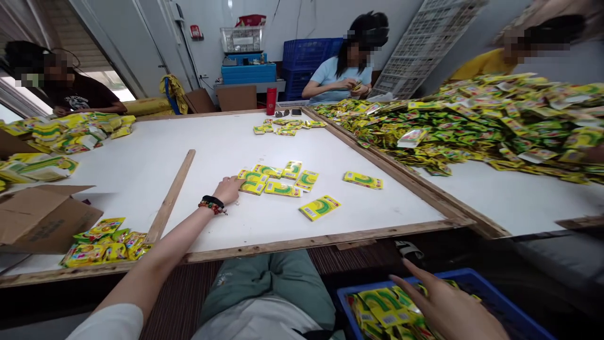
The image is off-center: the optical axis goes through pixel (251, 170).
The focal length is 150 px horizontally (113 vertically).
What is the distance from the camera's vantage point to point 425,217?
1.399 feet

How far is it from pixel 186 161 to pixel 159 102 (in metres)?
1.80

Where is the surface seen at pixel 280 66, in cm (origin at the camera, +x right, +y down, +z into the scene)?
(48.8, -232.2, 249.0)

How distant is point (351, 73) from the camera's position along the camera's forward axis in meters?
1.06

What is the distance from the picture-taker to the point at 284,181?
0.53 meters

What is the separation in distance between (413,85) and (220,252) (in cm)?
396.6

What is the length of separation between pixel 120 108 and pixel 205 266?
5.441ft

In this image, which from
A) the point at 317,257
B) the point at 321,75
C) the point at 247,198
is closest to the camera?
the point at 247,198

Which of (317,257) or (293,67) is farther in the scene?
(293,67)

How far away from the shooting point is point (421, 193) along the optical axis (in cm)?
47.6

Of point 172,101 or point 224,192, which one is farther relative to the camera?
point 172,101

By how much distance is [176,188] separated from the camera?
20.48 inches

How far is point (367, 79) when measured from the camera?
117.0 cm

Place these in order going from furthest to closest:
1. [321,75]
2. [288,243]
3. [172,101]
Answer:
1. [172,101]
2. [321,75]
3. [288,243]

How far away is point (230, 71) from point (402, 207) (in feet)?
8.09

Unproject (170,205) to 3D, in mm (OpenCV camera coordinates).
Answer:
(-253, 145, 460)

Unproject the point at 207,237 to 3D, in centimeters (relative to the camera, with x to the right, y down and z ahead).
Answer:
(-11.6, 23.2, 38.5)

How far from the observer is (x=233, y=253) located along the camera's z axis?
0.34 meters

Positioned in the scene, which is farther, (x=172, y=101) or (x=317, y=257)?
(x=172, y=101)

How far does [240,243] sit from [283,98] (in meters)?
2.85

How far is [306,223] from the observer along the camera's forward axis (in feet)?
1.34

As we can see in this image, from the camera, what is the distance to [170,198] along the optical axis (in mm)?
481

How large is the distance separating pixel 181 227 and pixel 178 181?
0.916ft
